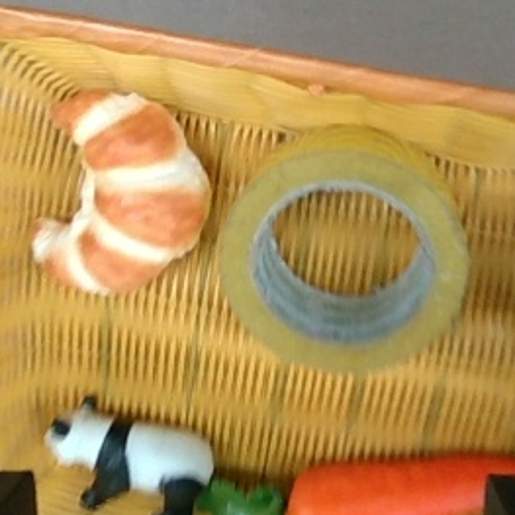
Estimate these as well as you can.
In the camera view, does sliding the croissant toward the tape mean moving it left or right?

right

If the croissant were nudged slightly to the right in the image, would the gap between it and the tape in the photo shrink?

yes

